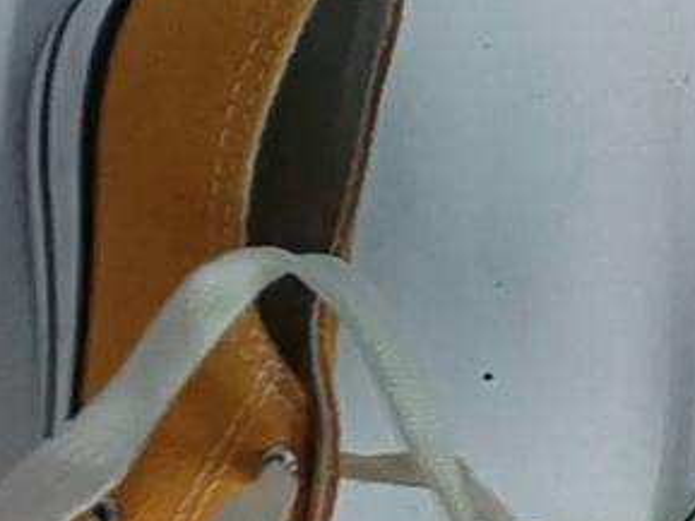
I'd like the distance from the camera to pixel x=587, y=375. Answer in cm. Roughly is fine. 38 cm.
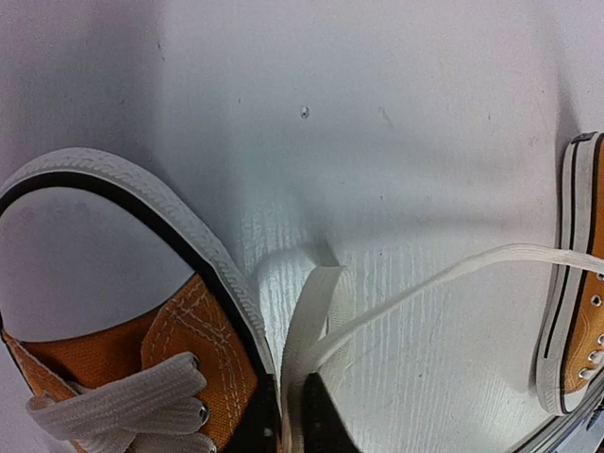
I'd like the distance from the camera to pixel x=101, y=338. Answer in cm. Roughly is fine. 7 cm.
